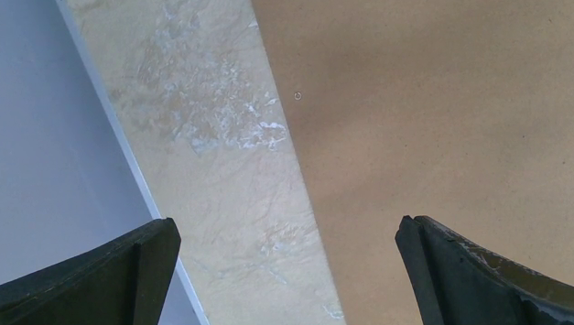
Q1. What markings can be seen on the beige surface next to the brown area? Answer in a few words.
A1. Mottled whitish patches and streaks

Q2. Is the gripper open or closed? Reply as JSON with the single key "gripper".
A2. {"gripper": "open"}

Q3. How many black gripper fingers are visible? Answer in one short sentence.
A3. There are two black gripper fingers visible.

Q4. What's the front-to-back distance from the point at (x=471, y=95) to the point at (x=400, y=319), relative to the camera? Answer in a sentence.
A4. Measured from the camera, the point at (x=400, y=319) sits behind the point at (x=471, y=95) by 2.1 in.

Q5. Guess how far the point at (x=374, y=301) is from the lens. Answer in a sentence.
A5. Seen from the camera, the point at (x=374, y=301) lies at a depth of 11.0 in.

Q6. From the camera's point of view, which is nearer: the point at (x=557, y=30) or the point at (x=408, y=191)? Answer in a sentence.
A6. Comparing the point at (x=557, y=30) and the point at (x=408, y=191), the smaller distance from the camera belongs to the point at (x=557, y=30).

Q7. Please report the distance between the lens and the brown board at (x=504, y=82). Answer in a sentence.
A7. The brown board at (x=504, y=82) is at a depth of 8.6 in.

